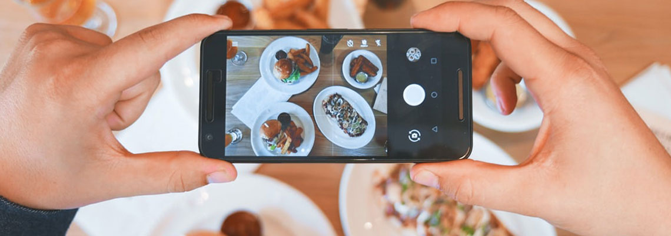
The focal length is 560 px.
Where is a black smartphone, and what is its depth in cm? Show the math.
Location: (335, 96)
Opposite edges: (201, 96), (470, 96)
Apparent span = 470 - 201 = 269 px
Real span: about 15.5 cm
Depth = focal length * real span / apparent span = 560 * 15.5 / 269 = 32.3 cm
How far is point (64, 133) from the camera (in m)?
0.303
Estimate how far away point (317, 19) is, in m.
0.414
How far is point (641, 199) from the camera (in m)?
0.307
